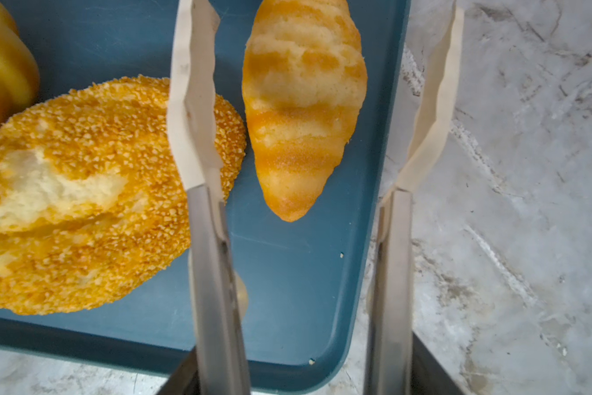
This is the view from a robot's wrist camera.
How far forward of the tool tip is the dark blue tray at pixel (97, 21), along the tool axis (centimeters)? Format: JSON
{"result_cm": 14.0}

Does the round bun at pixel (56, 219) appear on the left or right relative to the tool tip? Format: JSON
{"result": "left"}

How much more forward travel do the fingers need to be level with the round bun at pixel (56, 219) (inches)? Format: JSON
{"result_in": 1.7}

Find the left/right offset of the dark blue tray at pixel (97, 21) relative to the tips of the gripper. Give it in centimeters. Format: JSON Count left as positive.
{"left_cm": 12.6}

